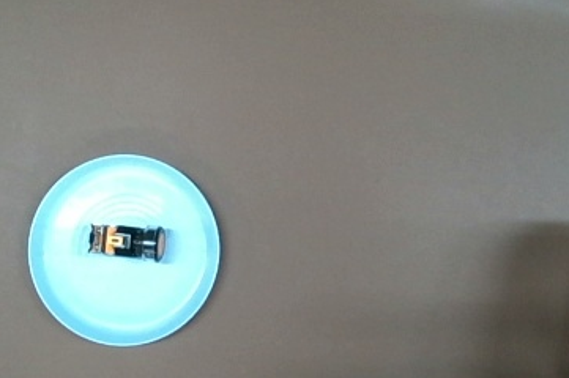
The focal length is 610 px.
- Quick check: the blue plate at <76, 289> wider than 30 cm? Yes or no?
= no
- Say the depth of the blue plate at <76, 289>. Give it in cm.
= 60.2
